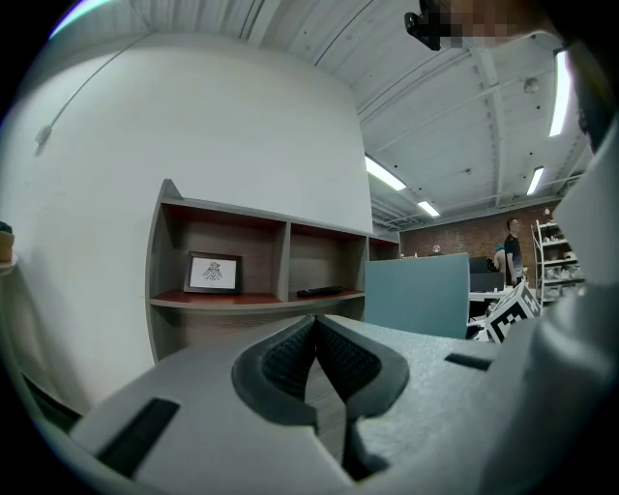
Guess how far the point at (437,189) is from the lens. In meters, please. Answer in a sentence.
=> Looking through the camera, the point at (437,189) is about 2.63 metres away.
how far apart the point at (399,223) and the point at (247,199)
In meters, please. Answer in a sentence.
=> A string stretched from the point at (399,223) to the point at (247,199) would measure 5.40 metres.
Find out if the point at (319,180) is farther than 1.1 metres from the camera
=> no
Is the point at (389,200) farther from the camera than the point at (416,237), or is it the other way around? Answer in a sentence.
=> From the camera's viewpoint, the farther of the point at (389,200) and the point at (416,237) is the point at (416,237).
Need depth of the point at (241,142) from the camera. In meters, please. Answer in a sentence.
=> Relative to the camera, the point at (241,142) sits at a depth of 0.44 metres.
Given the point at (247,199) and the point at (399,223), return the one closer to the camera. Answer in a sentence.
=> Comparing how far the point at (247,199) and the point at (399,223) are from the camera, the nearer is the point at (247,199).
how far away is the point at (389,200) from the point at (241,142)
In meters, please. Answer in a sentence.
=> Taking depth into account, the point at (241,142) and the point at (389,200) are 3.81 metres apart.
